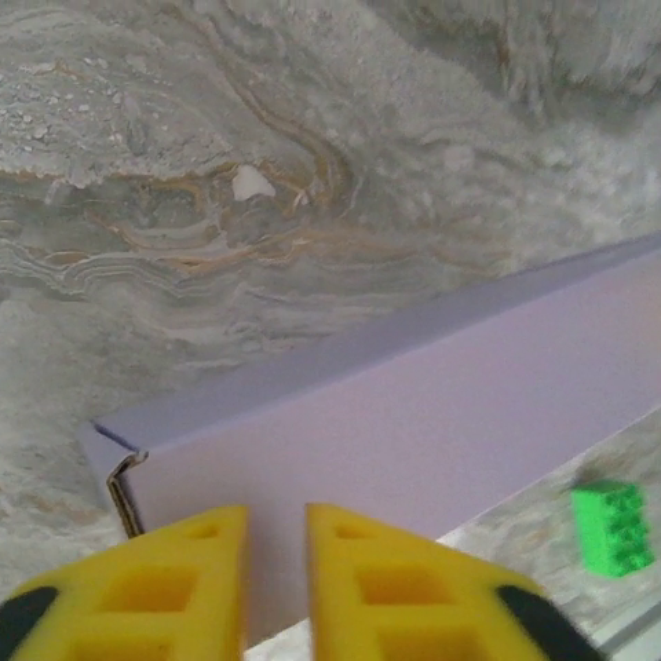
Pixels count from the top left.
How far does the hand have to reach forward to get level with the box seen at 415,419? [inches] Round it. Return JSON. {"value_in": 1}
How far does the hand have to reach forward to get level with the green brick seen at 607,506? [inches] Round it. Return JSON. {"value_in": 6}
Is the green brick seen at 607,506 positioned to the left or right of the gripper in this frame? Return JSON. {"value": "right"}
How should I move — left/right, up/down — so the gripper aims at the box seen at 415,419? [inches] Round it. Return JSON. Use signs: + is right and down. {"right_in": 1, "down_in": 0}
